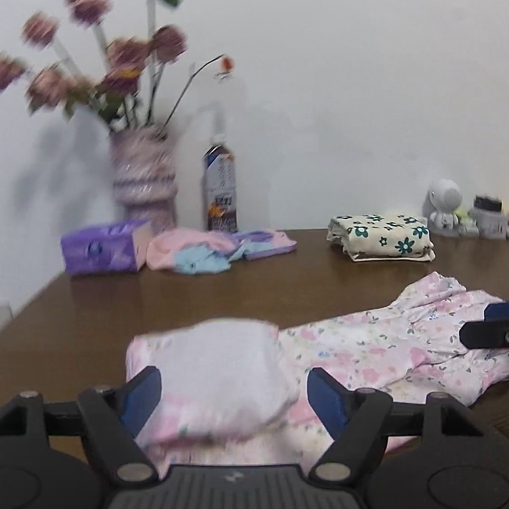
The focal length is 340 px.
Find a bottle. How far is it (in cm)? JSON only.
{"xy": [220, 189], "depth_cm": 64.4}
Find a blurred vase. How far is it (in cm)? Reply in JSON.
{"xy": [144, 180], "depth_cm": 58.4}
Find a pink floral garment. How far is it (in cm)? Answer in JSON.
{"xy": [371, 352], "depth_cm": 28.0}
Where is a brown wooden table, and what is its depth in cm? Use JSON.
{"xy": [235, 279], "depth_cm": 47.8}
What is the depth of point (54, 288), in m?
0.488
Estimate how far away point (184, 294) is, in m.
0.442
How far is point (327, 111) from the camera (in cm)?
63.6
